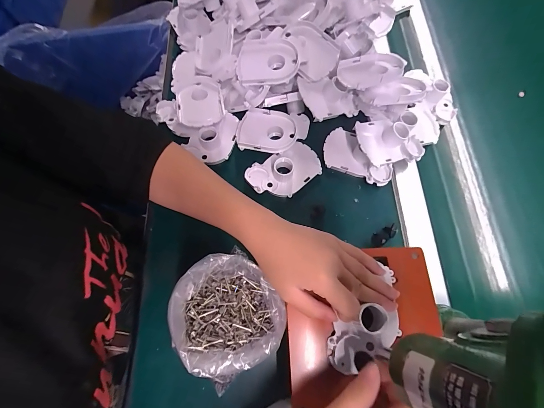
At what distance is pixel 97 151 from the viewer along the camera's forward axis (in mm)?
271

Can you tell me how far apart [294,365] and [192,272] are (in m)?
0.132

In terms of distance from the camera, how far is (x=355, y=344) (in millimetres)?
260

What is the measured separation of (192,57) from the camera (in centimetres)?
43.8

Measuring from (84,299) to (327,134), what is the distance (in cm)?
35.2

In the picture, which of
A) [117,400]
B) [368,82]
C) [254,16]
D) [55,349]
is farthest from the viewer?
[254,16]

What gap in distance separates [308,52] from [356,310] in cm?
33.5

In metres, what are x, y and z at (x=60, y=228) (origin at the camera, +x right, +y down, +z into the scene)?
(-0.173, 0.020, 0.224)

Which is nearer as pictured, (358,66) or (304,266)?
(304,266)

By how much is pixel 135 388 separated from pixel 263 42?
0.455 m

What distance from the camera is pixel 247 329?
26.6cm

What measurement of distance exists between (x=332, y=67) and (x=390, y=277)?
0.286 m

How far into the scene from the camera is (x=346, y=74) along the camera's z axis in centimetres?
38.6

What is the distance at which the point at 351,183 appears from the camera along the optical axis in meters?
0.393

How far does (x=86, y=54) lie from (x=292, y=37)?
60.4cm

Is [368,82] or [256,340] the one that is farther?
[368,82]

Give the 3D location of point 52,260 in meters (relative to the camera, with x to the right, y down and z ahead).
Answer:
(-0.170, 0.044, 0.212)

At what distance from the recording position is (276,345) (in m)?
0.258

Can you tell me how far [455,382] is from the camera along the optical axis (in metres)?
0.114

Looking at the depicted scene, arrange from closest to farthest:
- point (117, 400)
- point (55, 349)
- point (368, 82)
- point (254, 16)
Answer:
point (55, 349) → point (117, 400) → point (368, 82) → point (254, 16)

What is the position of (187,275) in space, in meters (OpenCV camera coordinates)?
(-0.082, 0.070, 0.266)

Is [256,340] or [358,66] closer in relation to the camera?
[256,340]

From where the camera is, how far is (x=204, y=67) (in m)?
0.408
